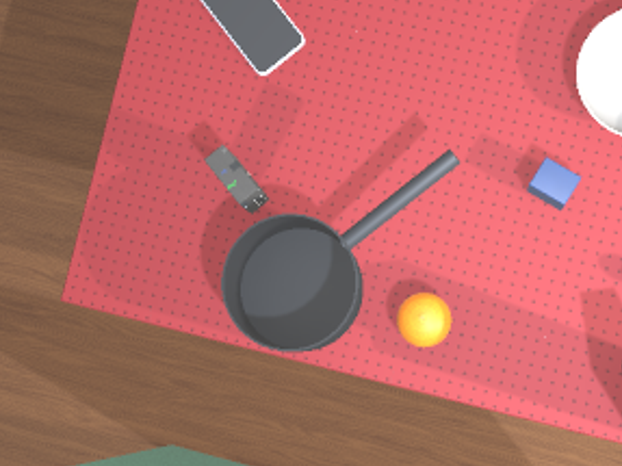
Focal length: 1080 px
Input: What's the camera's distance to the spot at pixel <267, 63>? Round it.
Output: 1.5 m
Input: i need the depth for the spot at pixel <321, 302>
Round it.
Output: 1.4 m
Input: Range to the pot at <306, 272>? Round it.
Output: 1.4 m
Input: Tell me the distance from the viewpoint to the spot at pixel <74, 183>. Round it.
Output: 2.4 m
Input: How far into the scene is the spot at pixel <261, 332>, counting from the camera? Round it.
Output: 1.4 m
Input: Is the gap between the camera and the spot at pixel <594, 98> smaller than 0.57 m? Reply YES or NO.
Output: NO
